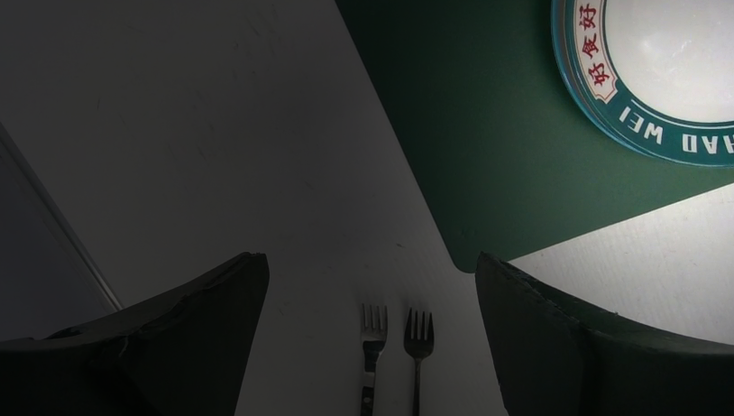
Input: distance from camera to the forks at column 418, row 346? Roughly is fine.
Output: 35 centimeters
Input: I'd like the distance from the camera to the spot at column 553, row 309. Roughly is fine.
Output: 9 centimeters
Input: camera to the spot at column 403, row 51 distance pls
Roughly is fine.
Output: 28 centimeters
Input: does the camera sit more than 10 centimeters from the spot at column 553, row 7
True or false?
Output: true
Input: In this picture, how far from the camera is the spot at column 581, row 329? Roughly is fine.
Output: 7 centimeters
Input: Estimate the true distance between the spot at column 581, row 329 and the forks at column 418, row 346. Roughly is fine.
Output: 30 centimeters
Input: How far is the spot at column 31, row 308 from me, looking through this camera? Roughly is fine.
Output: 39 centimeters
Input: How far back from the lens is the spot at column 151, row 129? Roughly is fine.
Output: 34 centimeters
